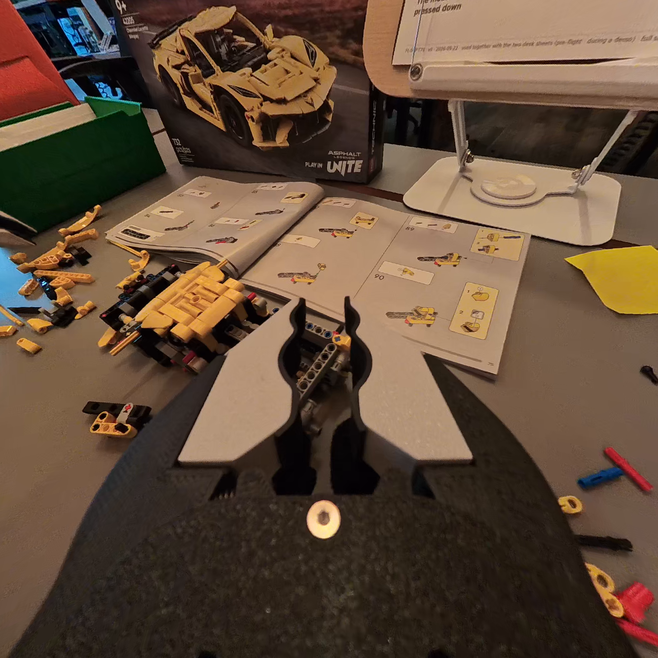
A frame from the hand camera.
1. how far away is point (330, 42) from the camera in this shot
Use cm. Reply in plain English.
Point (330, 42) has a depth from the camera of 31.2cm.
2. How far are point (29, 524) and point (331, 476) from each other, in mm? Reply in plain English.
Measured point to point, point (29, 524) and point (331, 476) are 195mm apart.
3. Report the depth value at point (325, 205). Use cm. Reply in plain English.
Point (325, 205) appears at a camera distance of 37.3cm.
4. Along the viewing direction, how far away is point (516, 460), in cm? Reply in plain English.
Point (516, 460) sits 6.3cm from the camera.
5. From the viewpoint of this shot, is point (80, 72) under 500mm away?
no
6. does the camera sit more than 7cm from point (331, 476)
yes
